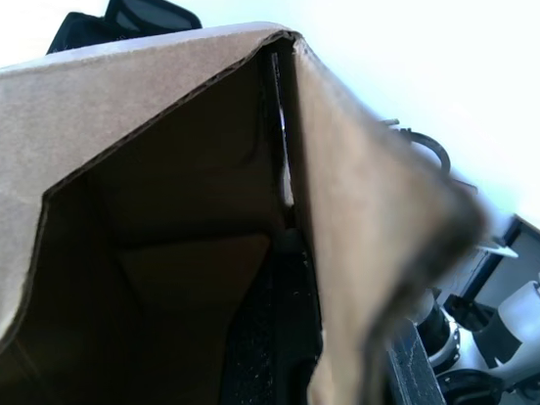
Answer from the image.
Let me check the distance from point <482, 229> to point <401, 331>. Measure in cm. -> 2.4 centimeters.
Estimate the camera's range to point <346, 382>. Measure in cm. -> 6.0 centimeters.
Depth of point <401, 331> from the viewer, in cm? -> 6.3 centimeters.
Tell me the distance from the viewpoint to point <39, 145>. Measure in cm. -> 5.3 centimeters.
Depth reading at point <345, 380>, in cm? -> 6.0 centimeters.
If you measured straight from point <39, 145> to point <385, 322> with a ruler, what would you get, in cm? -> 5.2 centimeters.
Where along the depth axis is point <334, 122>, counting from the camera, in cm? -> 6.7 centimeters.
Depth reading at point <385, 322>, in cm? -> 4.7 centimeters.
